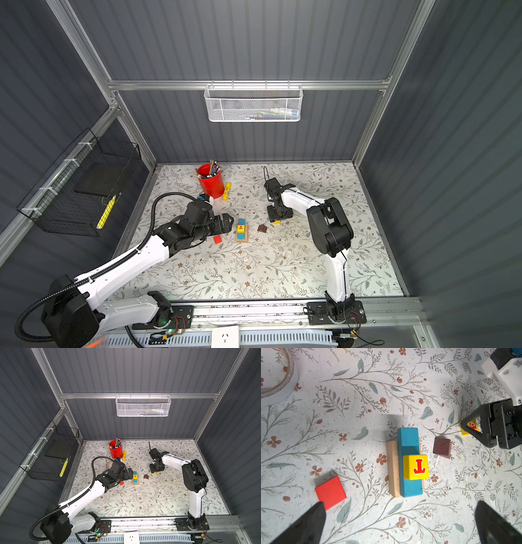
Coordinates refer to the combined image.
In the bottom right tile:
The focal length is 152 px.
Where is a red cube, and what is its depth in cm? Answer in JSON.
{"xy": [331, 492], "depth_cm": 19.6}
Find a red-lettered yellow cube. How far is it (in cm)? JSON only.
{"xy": [415, 467], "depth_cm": 19.6}
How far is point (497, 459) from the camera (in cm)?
34.8
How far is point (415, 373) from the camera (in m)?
0.305
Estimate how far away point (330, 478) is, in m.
0.212
